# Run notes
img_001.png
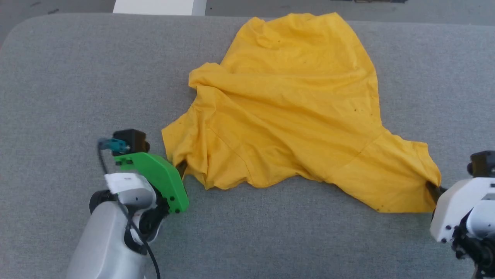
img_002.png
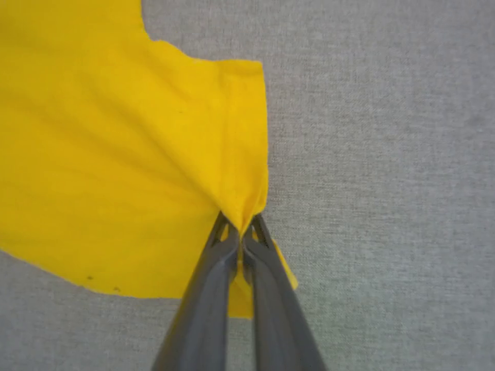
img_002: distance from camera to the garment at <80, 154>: 12 centimetres
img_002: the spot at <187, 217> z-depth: 12 centimetres
